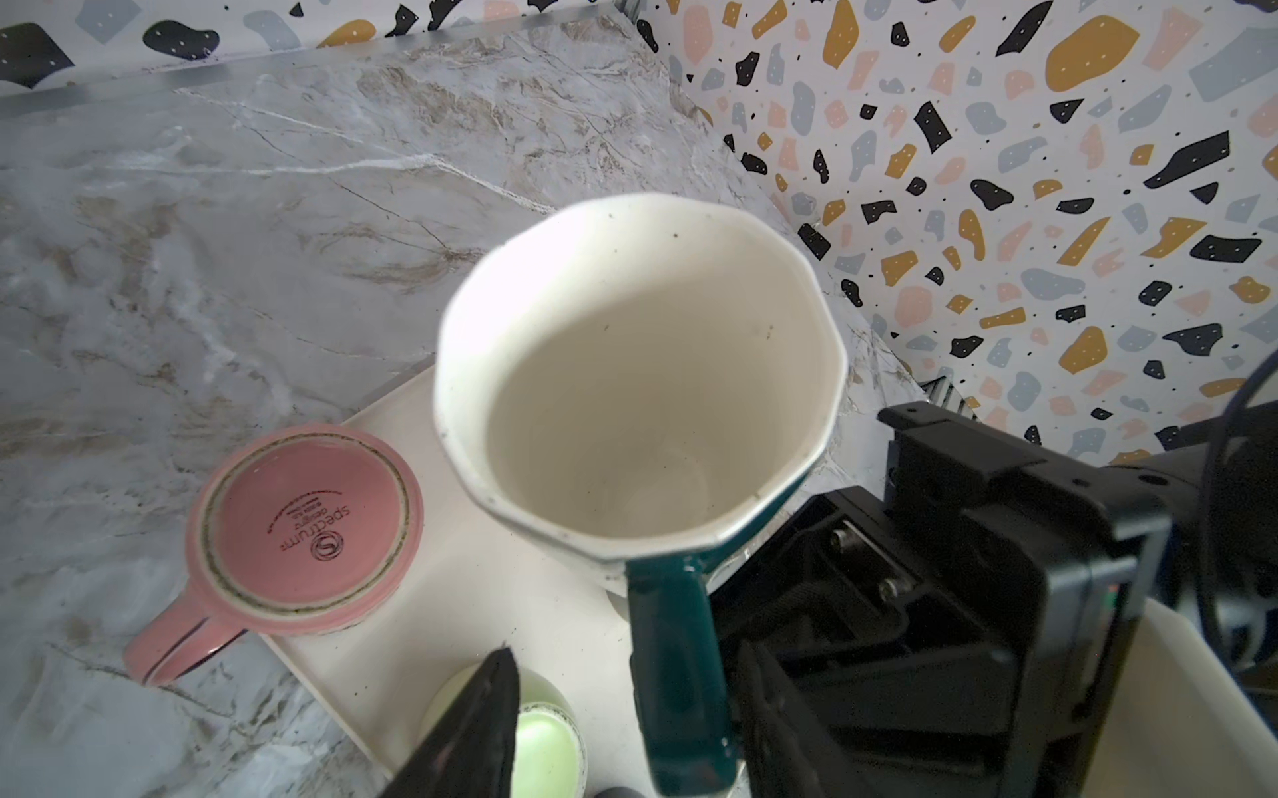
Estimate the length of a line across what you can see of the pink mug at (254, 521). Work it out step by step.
Physical size ≈ 7.3 cm
Edge pixels: (234, 456), (291, 635)
Size in the image = √((291 − 234)² + (635 − 456)²) = 188 px
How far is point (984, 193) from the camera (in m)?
0.57
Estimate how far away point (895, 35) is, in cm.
54.5
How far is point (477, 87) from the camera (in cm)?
47.7
